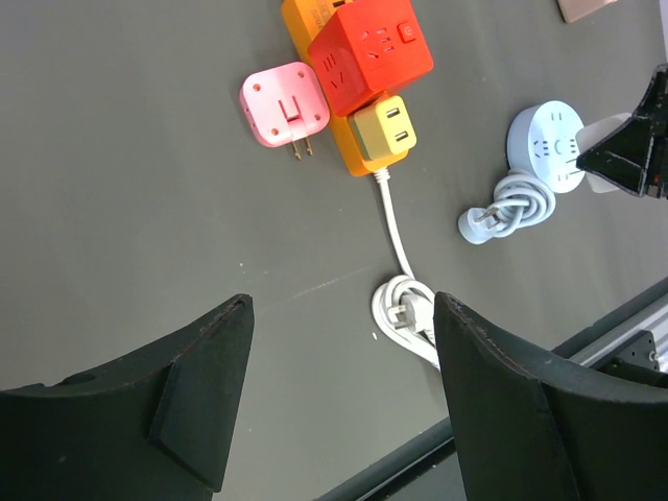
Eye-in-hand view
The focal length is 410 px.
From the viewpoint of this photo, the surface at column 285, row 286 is 347 millimetres away.
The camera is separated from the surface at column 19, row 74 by 265 millimetres.
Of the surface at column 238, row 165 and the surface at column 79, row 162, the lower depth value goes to the surface at column 79, row 162.
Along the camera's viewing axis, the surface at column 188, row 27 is 308 millimetres out.
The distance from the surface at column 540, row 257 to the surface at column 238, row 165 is 358 millimetres.
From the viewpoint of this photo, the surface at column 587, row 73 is 498 millimetres away.
